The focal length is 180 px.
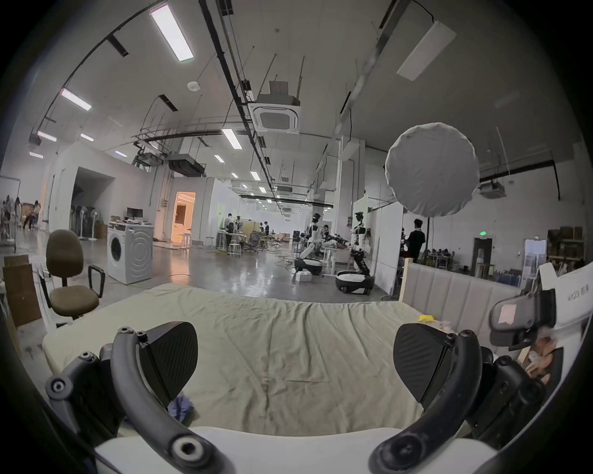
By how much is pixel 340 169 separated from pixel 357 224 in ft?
12.83

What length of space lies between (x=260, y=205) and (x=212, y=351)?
7.59m

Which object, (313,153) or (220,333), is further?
(313,153)

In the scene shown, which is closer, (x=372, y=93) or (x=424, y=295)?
(x=424, y=295)

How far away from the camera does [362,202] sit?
14.293ft

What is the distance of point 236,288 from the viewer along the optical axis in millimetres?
2773

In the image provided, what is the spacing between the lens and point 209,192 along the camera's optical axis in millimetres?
6731

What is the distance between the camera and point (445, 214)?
118.2 cm

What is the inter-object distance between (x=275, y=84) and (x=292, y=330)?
5735 millimetres

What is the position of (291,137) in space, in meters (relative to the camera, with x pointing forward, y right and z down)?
(6.697, -0.228, -4.276)

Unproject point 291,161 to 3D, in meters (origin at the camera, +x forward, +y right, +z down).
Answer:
(8.158, -0.249, -3.760)

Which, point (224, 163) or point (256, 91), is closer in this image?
point (256, 91)

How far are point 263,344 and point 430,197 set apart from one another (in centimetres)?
158.8

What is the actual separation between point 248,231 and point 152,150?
5462 millimetres

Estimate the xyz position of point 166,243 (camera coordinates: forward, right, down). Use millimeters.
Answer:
(5809, -5206, 212)

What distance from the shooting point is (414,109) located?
3665 mm

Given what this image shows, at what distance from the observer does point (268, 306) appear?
108.0cm

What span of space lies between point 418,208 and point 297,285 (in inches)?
102.99

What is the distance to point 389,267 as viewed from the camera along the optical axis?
3013mm

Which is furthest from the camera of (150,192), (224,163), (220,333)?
(224,163)

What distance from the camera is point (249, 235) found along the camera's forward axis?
22.508 feet

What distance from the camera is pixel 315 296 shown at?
110.76 inches

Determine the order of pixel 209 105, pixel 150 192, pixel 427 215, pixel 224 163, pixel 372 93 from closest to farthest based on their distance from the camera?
pixel 427 215 → pixel 372 93 → pixel 209 105 → pixel 150 192 → pixel 224 163
